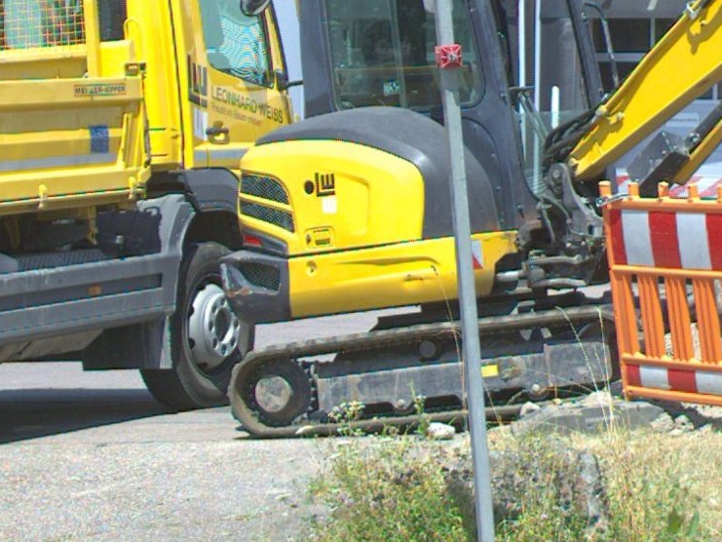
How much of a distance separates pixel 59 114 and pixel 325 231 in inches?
65.5

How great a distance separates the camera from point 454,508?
1009 cm

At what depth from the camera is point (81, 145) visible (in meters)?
17.4

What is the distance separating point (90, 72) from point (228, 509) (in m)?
5.08

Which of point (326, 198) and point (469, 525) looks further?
point (326, 198)

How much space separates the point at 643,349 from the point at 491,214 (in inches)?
38.4

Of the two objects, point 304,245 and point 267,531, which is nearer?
point 267,531

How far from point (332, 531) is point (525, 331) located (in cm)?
344

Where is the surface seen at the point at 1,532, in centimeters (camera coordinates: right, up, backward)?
(-145, -105, -1356)

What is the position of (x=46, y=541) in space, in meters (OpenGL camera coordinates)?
(-1.23, -1.05, -13.08)

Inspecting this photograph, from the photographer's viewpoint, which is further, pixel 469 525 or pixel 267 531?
pixel 267 531

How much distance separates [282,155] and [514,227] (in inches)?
52.5

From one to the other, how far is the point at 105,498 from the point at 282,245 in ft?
7.93

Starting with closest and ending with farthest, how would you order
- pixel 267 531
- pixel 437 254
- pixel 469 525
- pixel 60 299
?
pixel 469 525, pixel 267 531, pixel 437 254, pixel 60 299

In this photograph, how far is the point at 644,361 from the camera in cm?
1568

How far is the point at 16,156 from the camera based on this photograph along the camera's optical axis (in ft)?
54.8

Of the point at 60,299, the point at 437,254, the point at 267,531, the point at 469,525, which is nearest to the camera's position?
the point at 469,525

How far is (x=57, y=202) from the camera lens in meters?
17.1

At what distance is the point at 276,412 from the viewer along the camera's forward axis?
54.0 feet

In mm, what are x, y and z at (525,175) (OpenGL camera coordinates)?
(806, 461, -16362)

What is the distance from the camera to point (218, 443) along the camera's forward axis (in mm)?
16309

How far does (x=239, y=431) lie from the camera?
16973 millimetres

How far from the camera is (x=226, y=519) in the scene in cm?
1343
